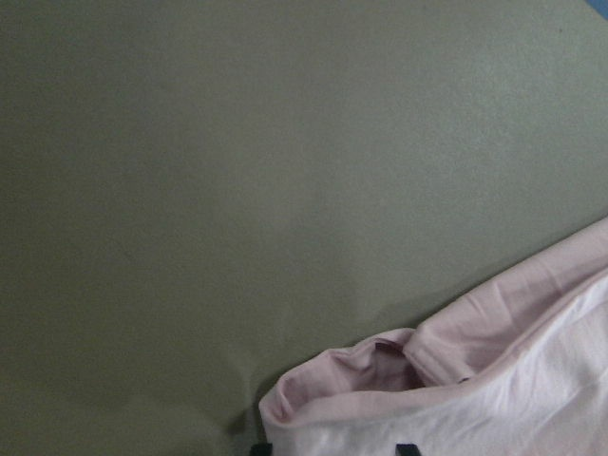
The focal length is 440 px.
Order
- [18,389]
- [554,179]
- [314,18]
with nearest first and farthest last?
[18,389], [314,18], [554,179]

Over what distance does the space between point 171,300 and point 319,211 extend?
0.226 feet

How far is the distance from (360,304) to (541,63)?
5.87 inches

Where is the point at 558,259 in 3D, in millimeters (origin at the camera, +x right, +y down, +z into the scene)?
(120, 14, 209)

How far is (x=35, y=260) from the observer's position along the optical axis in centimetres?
15.9

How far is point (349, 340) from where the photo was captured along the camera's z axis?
185 mm

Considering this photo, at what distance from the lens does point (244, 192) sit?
17.9cm

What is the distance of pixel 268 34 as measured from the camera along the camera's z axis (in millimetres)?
183

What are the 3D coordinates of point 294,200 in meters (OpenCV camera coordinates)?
(-0.004, -0.012, 0.183)

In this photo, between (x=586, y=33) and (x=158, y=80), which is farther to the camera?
(x=586, y=33)

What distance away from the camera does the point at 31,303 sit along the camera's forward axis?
0.158m

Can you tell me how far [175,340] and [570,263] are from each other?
183 mm

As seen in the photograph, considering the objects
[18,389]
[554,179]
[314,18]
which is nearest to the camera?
[18,389]

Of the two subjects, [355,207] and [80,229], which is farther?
[355,207]

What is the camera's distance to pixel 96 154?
166mm

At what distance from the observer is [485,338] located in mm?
197

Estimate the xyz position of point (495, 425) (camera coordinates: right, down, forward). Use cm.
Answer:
(8.4, 8.6, 19.5)

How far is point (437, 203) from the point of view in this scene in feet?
0.650

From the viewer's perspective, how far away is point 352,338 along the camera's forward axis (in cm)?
18.6

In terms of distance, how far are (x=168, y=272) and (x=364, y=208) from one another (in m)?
0.084

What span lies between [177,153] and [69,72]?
0.160 ft

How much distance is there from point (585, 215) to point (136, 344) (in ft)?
0.701
